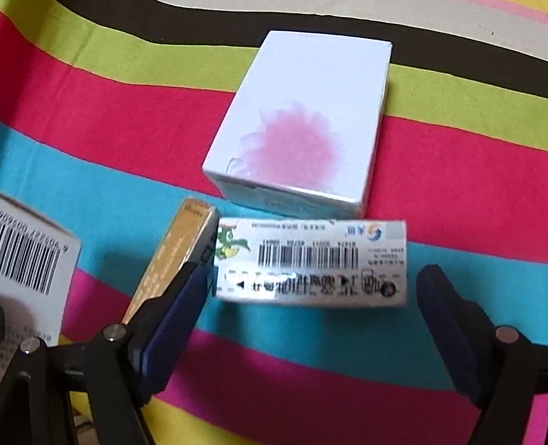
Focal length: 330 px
### the depth at the spot at pixel (272, 332)? Answer in centimetres. Return JSON.
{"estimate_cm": 13.7}

### From the camera's point of view, is the spot at pixel (146, 333) or the spot at pixel (199, 432) farther away? Return JSON.
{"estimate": "spot at pixel (199, 432)"}

### Is the spot at pixel (434, 181) more remote from the camera than the spot at pixel (398, 444)? Return JSON.
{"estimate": true}

### Give me the direct distance from the spot at pixel (398, 444) to the spot at pixel (414, 291). Answer in centimetres. Return JSON.
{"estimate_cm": 7.1}

### what is distance of the spot at pixel (134, 183) to the camera
Answer in centimetres. Return JSON.
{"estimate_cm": 17.8}

### distance from camera to the spot at pixel (414, 291)? Answer in centimetres. Return JSON.
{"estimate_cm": 13.0}

